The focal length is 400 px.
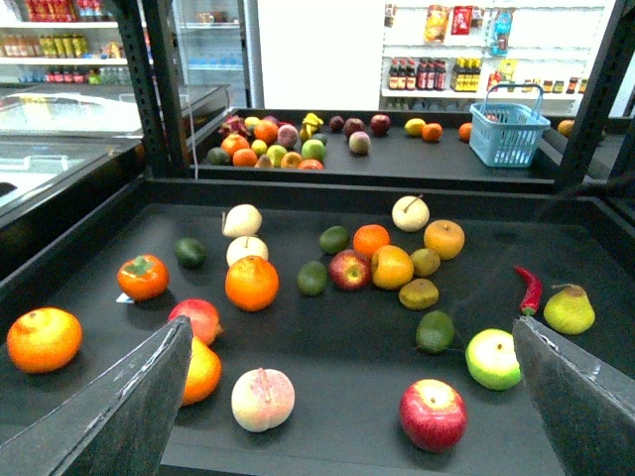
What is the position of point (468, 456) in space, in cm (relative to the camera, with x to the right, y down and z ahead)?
(19.3, 27.4, 50.0)

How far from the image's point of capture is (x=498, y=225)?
109.0 centimetres

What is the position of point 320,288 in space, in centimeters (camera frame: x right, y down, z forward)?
(0.6, 8.9, 77.8)

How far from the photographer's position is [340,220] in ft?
3.581

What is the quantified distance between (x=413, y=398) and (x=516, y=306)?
1.266 ft

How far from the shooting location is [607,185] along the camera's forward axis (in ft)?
3.911

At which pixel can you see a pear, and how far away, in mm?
(568, 308), 695 mm

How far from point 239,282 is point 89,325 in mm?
281

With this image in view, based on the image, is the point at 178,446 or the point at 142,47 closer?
the point at 178,446

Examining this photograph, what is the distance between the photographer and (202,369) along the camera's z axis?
0.546m

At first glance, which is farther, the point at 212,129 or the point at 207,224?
the point at 212,129

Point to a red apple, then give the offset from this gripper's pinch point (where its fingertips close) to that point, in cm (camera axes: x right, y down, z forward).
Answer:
(434,413), offset (13.7, 18.9, 38.8)

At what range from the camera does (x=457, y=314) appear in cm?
75.0

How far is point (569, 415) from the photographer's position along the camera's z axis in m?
0.084

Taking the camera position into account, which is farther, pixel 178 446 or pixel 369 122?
pixel 369 122

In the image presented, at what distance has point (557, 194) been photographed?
114.5 cm

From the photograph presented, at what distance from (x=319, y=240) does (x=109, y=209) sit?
1.746ft

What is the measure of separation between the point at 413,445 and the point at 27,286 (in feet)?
2.385

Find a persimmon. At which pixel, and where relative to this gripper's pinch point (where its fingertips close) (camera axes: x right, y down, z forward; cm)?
(144, 277), offset (-33.1, 4.1, 63.3)

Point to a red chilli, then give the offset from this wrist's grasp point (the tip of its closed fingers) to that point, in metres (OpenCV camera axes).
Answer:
(531, 288), offset (0.429, 0.070, 0.703)

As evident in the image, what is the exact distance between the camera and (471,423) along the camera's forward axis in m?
0.540
